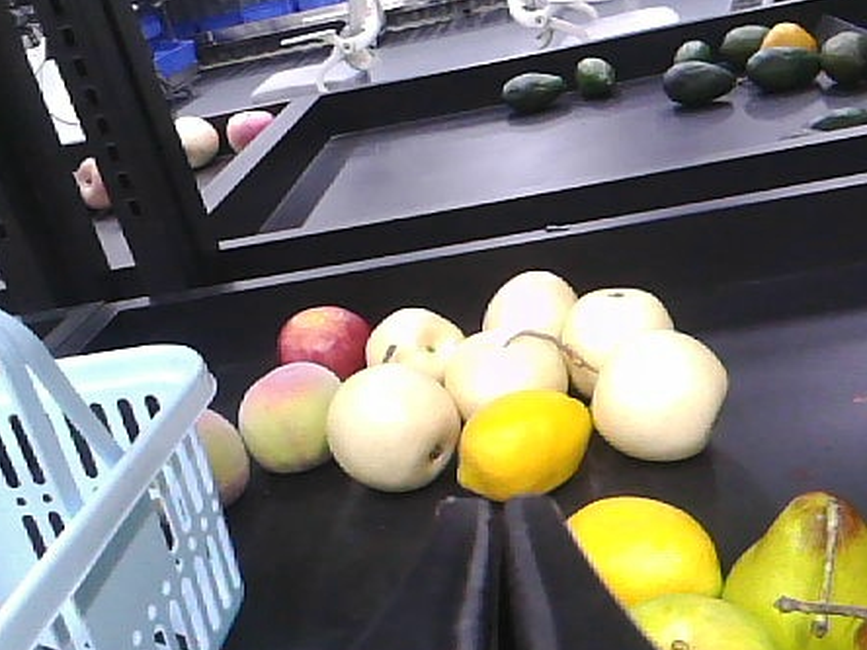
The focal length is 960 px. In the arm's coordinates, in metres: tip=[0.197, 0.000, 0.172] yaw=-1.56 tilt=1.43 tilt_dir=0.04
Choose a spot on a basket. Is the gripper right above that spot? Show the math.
Basket: at (57, 584)
Spot straight below the gripper: below the picture
Gap right in the picture ≈ -0.183 m
Gap up in the picture ≈ 0.179 m
Picture right, in the arm's axes = (cos(yaw), sin(yaw)) = (cos(-1.56), sin(-1.56)) = (0.011, -1.000)
Picture up, in the arm's axes = (-sin(yaw), cos(yaw)) = (1.000, 0.011)
Move = gap right × picture right + gap up × picture up = -0.183 × (0.011, -1.000) + 0.179 × (1.000, 0.011) = (0.177, 0.185) m
New position = tip + move = (0.197, 0.000) + (0.177, 0.185) = (0.374, 0.185) m
Length of the move = √(0.177² + 0.185²) = 0.256 m
Lined up (within 0.02 m)? 0.256 ≥ 0.02, so no
